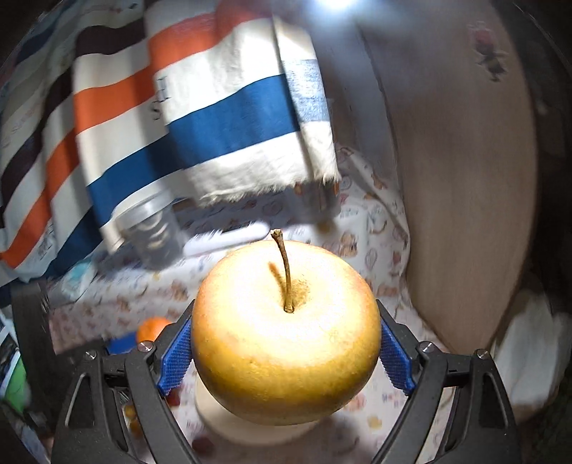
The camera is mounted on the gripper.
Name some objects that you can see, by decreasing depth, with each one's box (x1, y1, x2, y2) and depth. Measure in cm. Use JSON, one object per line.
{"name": "clear plastic cup", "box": [117, 191, 183, 270], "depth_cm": 27.5}
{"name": "orange fruit", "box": [136, 317, 171, 343], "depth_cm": 17.2}

